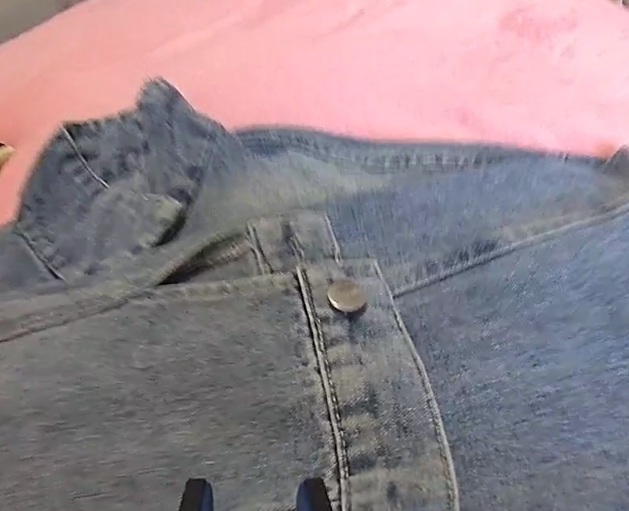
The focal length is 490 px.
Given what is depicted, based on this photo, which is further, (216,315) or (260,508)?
(216,315)

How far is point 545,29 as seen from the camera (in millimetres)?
440

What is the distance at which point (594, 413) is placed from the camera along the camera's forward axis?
161 millimetres

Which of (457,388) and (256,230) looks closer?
(457,388)

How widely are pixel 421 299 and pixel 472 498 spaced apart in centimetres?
9.4

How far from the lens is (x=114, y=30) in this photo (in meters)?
0.763

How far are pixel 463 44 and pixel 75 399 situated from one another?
0.435 meters

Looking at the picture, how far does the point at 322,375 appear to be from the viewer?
0.197 m

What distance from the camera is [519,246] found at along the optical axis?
0.228 metres

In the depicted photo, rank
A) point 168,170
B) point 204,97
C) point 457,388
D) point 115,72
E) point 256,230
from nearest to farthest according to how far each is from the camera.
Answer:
point 457,388 → point 256,230 → point 168,170 → point 204,97 → point 115,72

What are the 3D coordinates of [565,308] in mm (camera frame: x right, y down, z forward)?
(115, 18, 198)

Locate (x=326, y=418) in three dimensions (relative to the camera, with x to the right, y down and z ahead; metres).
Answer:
(0.005, 0.064, 0.182)

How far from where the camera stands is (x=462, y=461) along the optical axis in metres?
0.160

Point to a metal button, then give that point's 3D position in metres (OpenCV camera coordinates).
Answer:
(347, 296), at (0.015, 0.019, 0.224)

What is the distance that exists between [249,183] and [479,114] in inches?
6.78

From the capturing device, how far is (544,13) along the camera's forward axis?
0.478 meters

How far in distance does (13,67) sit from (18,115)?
16.39 inches

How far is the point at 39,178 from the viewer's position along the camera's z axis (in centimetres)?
32.8
